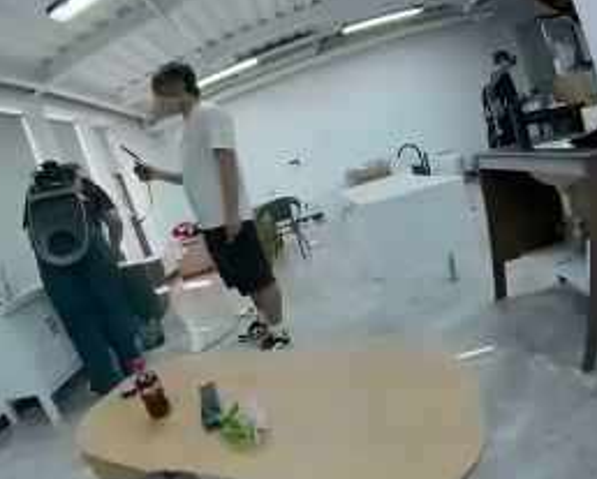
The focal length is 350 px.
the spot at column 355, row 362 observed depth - 84 centimeters.
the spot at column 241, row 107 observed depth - 559 centimeters.
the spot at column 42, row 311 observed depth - 179 centimeters.
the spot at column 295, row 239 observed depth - 506 centimeters.
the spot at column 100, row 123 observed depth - 454 centimeters.
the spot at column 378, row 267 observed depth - 266 centimeters.
